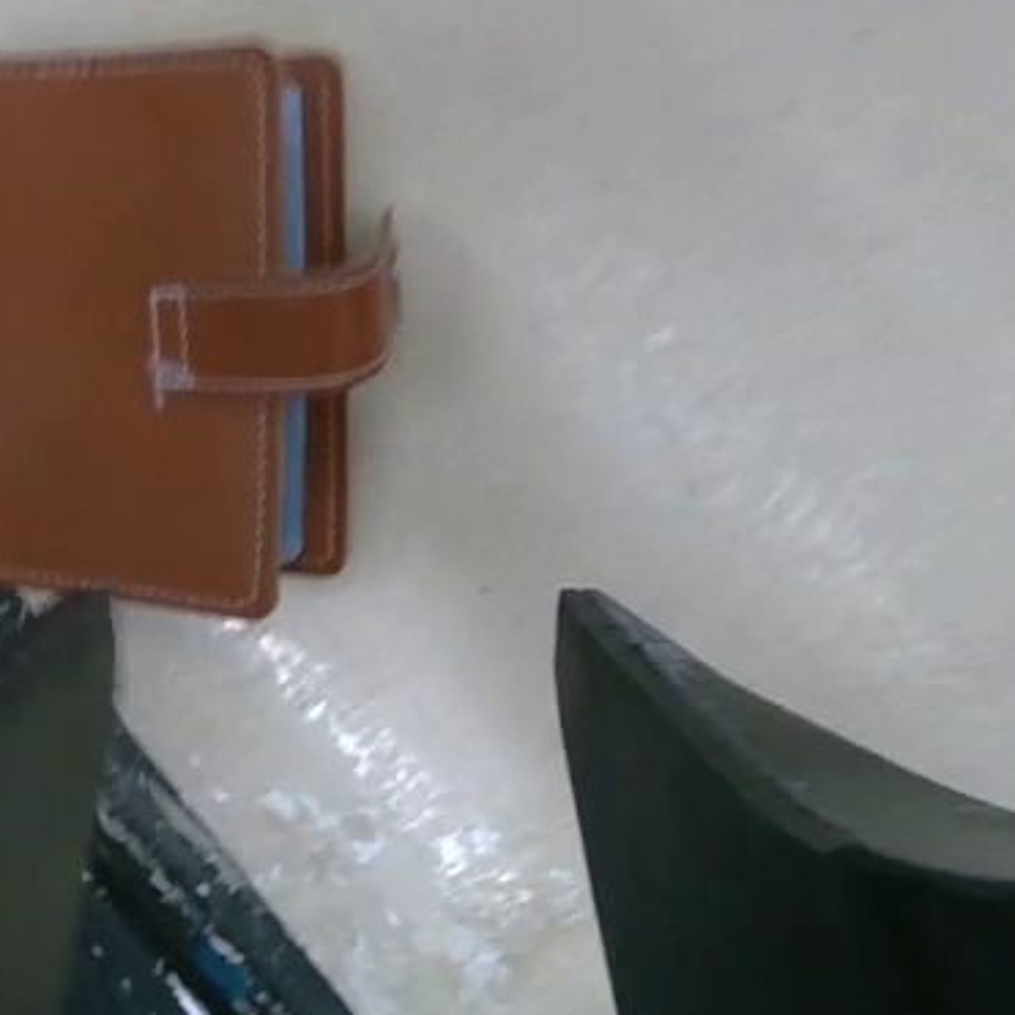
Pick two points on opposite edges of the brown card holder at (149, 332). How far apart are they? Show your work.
Actual size ≈ 10.3 cm
Edge pixels: (168, 51), (185, 606)
Apparent size = √((185 − 168)² + (606 − 51)²) = 555 px
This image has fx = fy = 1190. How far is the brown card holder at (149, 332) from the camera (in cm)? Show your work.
Distance from the camera = focal length × actual size ÷ apparent size = 1190 × 10.3 ÷ 555 = 22.1 cm
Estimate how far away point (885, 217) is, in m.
0.232
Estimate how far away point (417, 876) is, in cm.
25.2
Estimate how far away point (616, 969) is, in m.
0.113
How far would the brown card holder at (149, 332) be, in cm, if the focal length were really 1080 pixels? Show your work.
Distance from the camera = focal length × actual size ÷ apparent size = 1080 × 10.3 ÷ 555 = 20.0 cm
